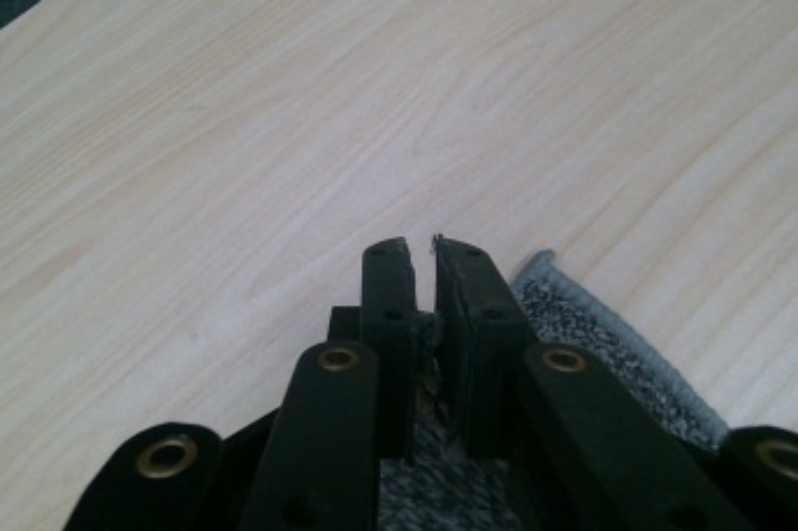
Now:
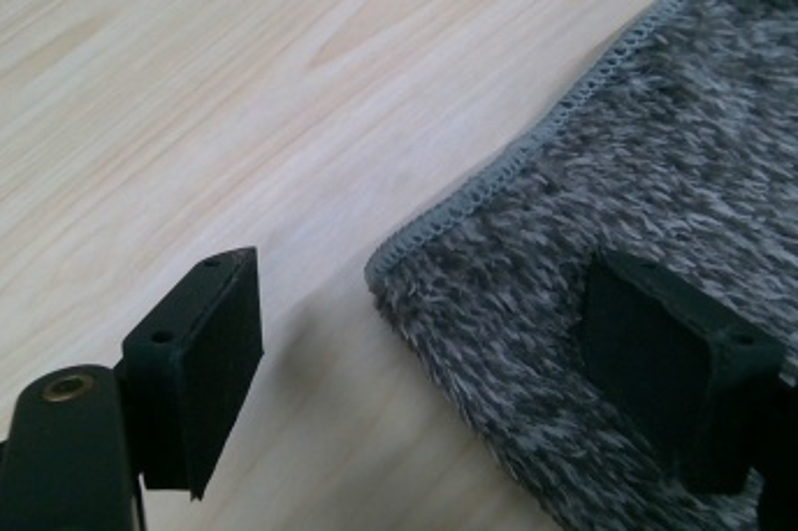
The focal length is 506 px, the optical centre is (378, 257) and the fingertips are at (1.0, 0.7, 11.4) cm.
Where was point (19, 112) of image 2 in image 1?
[17, 329]
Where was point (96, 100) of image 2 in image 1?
[79, 320]
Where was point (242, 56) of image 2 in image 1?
[194, 285]
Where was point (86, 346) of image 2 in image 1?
out of view
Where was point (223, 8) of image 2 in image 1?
[180, 240]
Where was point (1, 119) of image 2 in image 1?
[2, 335]
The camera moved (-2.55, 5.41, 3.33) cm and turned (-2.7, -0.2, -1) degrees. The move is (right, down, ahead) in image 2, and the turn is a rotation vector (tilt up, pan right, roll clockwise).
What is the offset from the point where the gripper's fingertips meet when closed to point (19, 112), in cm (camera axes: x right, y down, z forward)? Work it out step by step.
Same point in image 1: (17, 329)
Lens distortion: small
Without the rotation = (17, 329) rotated by (2.7, 0.2, 1) degrees = (21, 298)
Disparity in y = 298 - 112 = 186 px
Pixels from centre = 298 - 257 = 41 px
Depth = (focal length * move down - pixels from centre * move ahead) / disparity = (506 * 5.41 - 41 * 3.33) / 186 = (2737.46 - 136.53) / 186 = 2600.93 / 186 = 14.0 cm
Right of the camera: about -10.1 cm
Down from the camera: about -4.1 cm
From the fingertips = (right, down, depth) - fingertips = (-10.1, -4.1, 14.0) - (1.0, 0.7, 11.4) = (-11.1, -4.8, 2.6) cm
Between the fingers? no
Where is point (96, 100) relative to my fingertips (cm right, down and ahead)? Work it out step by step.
Same point in image 1: (79, 320)
Lens distortion: small
Without the rotation = (79, 320) rotated by (2.7, 0.2, 1) degrees = (82, 291)
Disparity in y = 291 - 100 = 191 px
Pixels from centre = 291 - 257 = 34 px
Depth = (focal length * move down - pixels from centre * move ahead) / disparity = (506 * 5.41 - 34 * 3.33) / 191 = (2737.46 - 113.22) / 191 = 2624.24 / 191 = 13.7 cm
Right of the camera = (x - centre x) * depth / focal length = (96 - 378) * 13.7 / 506 = -7.6 cm
Down from the camera = (y - centre y) * depth / focal length = (100 - 257) * 13.7 / 506 = -4.3 cm
From the fingertips = (right, down, depth) - fingertips = (-7.6, -4.3, 13.7) - (1.0, 0.7, 11.4) = (-8.6, -5.0, 2.3) cm
Between the fingers? no
